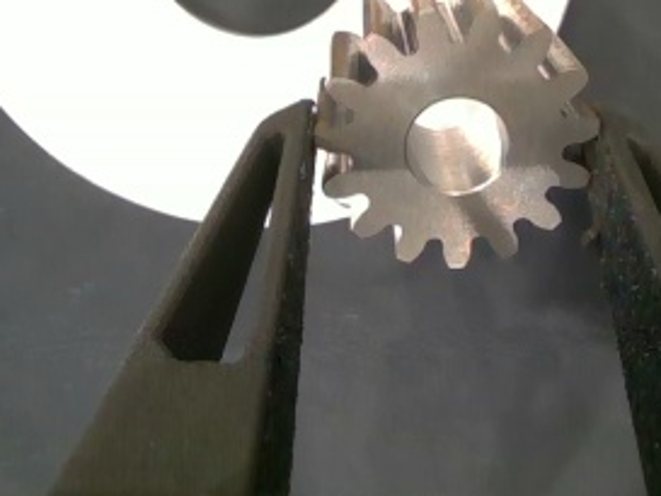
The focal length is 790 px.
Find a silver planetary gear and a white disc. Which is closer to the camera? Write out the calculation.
Silver planetary gear: at (453, 156), depth ≈ 11.6 cm
White disc: at (69, 8), depth ≈ 16.5 cm
Compare the depths: 11.6 < 16.5
Closer: silver planetary gear
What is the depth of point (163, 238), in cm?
18.7
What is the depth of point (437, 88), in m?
0.109
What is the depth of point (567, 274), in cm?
19.6
